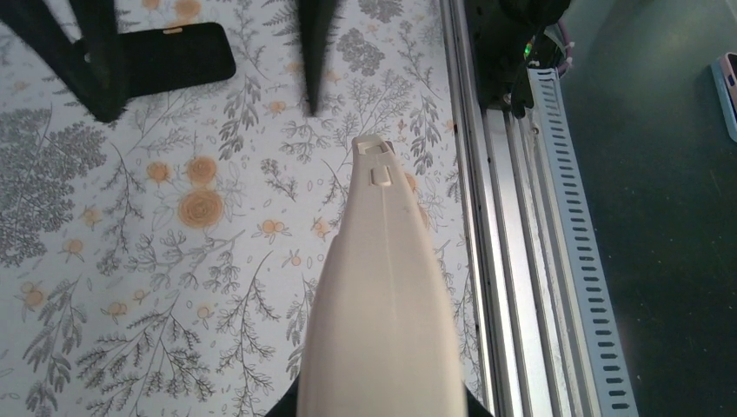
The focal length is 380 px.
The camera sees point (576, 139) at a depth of 469 mm.
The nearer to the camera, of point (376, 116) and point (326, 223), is point (326, 223).
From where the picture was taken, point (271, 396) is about 306 mm away.
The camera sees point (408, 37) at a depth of 484 mm.
